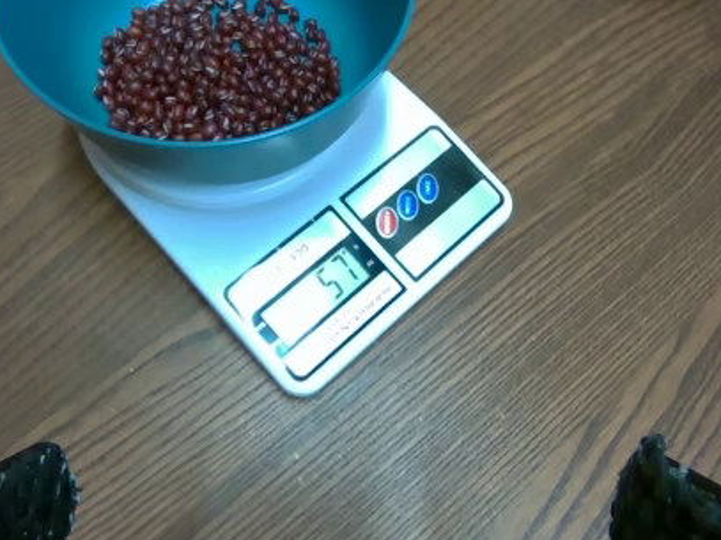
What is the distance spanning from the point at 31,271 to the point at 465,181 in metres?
0.221

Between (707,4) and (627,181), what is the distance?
0.510 feet

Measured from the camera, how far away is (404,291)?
0.903ft

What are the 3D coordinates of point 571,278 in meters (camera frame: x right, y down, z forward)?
(0.110, 0.005, 0.301)

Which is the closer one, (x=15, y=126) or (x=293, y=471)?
(x=293, y=471)

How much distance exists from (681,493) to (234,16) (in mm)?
284

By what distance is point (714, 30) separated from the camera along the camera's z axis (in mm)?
369

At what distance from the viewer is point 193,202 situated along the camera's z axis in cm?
26.2

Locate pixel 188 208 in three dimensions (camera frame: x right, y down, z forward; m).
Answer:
(-0.080, -0.029, 0.269)

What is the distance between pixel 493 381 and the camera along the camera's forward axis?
279 millimetres

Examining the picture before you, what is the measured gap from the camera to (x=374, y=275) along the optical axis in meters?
0.275

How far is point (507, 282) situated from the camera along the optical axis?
0.298m

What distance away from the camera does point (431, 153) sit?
0.297 m

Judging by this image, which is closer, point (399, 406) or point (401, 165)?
point (399, 406)

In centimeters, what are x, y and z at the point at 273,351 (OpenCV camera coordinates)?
(-3.9, 3.7, 25.9)

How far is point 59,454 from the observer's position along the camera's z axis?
9.3cm

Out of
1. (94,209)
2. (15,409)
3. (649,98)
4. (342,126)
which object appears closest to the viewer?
(342,126)

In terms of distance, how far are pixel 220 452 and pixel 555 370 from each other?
16.4 cm

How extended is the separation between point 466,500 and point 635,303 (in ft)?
0.440

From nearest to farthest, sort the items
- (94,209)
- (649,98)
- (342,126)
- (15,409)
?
(342,126)
(15,409)
(94,209)
(649,98)

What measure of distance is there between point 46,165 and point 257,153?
6.14 inches

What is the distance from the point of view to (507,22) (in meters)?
0.359
